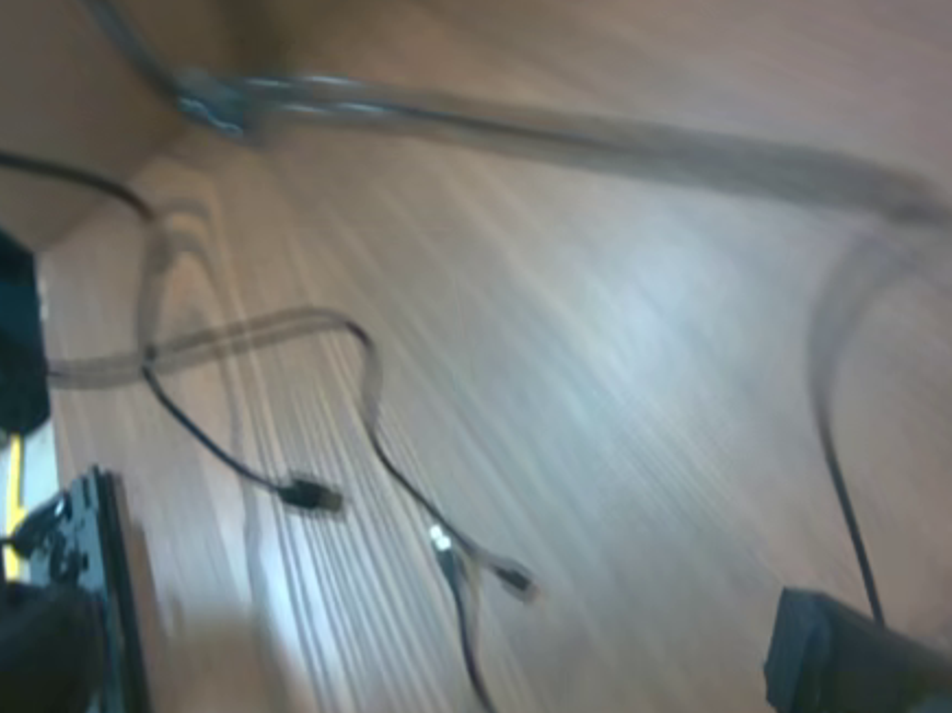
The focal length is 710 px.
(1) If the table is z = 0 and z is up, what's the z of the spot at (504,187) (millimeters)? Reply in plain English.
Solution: Its height is 0 millimetres.
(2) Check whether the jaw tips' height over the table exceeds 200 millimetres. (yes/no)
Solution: yes
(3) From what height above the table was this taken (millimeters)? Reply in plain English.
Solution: The camera is at 359 millimetres.
